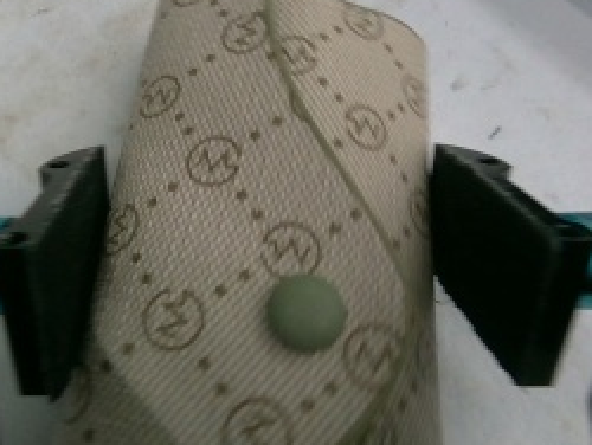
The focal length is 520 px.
Input: how wide the snap button is in centimeters?
Output: about 1.1 cm
Input: distance from the beige patterned pouch located at (259, 282) to the snap button located at (306, 311) in centimeters?
Output: about 0.8 cm
